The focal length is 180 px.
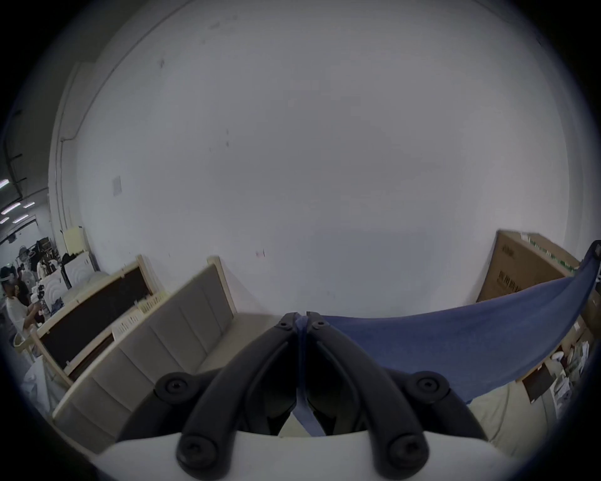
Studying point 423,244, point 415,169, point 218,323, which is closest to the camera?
point 415,169

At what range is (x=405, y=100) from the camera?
1.564 ft

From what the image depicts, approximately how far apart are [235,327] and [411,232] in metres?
1.00

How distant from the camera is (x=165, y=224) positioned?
90.1 cm

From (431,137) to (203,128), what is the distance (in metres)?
1.01

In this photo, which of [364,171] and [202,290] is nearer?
[364,171]

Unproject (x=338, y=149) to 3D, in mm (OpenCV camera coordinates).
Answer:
(142, -349, 611)

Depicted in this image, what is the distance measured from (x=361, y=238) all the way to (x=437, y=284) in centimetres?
50.2

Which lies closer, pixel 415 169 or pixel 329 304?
pixel 415 169

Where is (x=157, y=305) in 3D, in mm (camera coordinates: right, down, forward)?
(-551, 248, 509)

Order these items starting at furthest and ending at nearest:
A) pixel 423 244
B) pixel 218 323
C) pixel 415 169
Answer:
pixel 218 323 > pixel 423 244 > pixel 415 169

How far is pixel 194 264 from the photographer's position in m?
0.95

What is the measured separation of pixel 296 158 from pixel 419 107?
1.840ft

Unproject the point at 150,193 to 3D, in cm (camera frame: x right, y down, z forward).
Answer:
(-97.2, -31.2, 85.2)

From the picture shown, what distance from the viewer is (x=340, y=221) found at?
0.71 meters

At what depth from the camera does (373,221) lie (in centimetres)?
68.3

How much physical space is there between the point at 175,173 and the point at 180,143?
0.16m

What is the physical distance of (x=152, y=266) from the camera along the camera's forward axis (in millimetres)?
1079

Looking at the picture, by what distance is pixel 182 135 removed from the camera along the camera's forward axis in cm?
68.8

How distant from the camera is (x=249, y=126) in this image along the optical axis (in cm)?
63.4

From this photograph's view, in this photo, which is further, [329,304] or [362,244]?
[329,304]

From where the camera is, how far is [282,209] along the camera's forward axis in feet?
2.42

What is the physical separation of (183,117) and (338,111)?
30.87 inches
